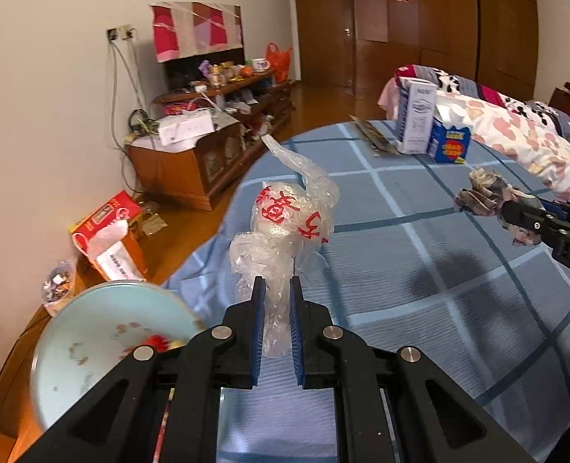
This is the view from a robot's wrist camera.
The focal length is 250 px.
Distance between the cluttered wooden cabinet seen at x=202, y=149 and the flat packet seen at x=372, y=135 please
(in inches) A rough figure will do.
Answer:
36 in
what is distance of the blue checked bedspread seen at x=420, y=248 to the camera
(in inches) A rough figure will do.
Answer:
9 in
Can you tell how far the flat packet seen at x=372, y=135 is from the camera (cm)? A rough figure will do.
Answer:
40 cm
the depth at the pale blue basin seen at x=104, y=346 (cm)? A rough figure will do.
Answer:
24 cm
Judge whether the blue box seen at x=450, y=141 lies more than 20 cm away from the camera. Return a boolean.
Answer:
true
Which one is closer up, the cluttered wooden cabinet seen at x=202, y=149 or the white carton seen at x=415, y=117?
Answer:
the white carton
